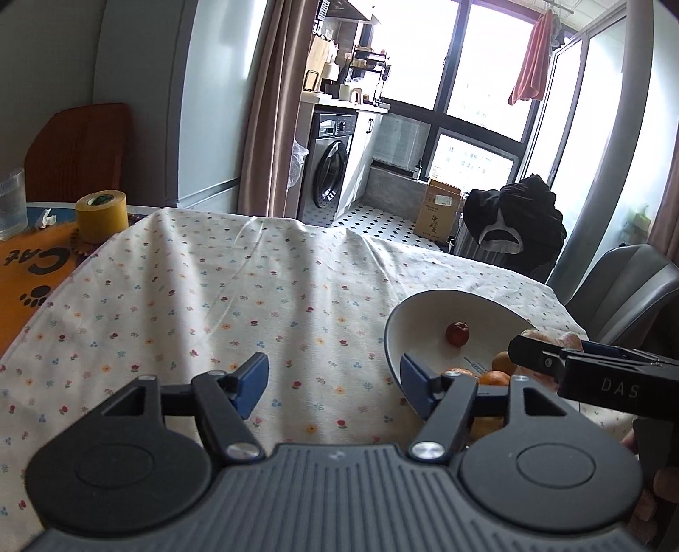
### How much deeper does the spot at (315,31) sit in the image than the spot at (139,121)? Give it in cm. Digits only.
46.0

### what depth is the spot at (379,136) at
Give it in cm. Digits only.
265.1

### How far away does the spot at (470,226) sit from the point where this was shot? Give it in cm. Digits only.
116.0

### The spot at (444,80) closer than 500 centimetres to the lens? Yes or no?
yes

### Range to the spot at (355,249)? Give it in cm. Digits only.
44.8

